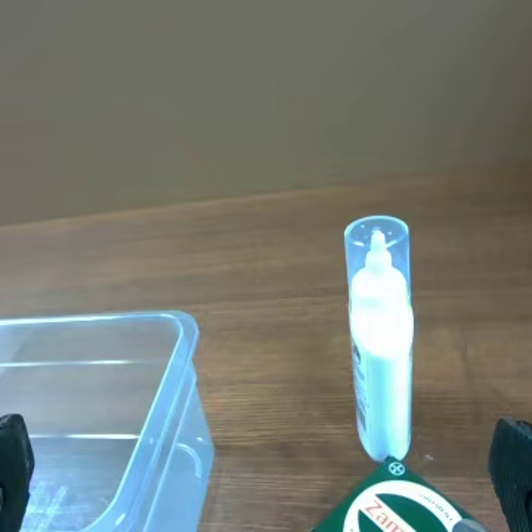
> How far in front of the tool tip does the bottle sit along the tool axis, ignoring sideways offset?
~11.2 centimeters
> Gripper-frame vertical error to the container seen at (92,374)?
down 11.5 centimeters
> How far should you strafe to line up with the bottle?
right 4.6 centimeters
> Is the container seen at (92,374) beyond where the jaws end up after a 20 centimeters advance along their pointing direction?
no
